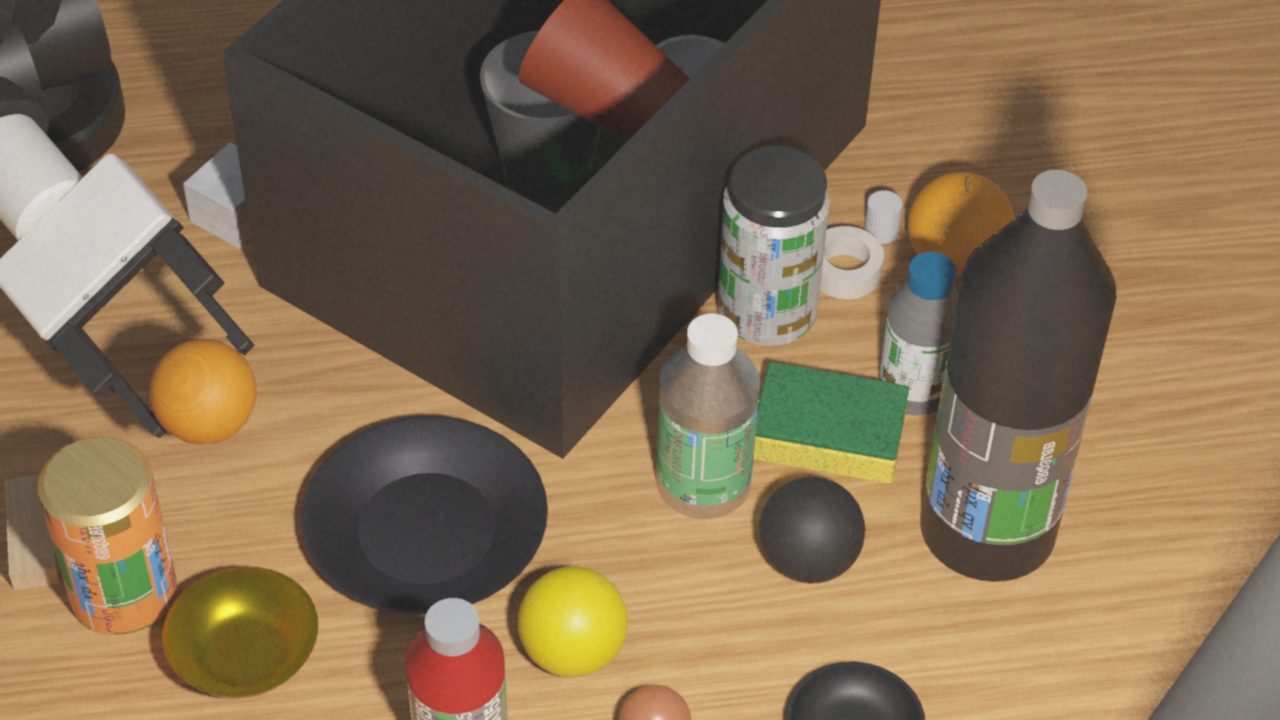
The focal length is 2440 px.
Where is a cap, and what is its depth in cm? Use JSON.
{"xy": [883, 216], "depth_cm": 170.0}
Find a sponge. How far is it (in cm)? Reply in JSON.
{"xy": [830, 422], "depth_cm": 157.8}
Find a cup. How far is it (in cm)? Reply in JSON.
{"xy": [533, 142], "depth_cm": 168.4}
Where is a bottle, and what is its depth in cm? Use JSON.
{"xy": [921, 331], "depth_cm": 155.9}
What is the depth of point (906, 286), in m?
1.56
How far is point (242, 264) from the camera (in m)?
1.70
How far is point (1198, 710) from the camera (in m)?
1.10
